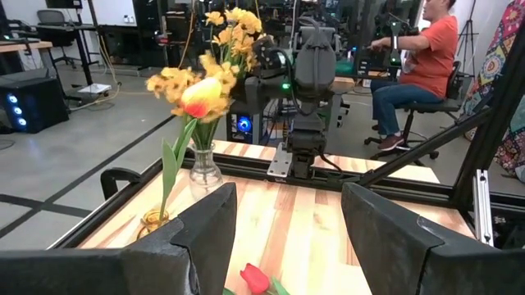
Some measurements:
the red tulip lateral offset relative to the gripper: Left 2.2 cm.
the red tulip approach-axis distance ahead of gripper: 20.6 cm.
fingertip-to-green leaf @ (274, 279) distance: 35.7 cm.
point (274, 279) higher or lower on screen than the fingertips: Lower.
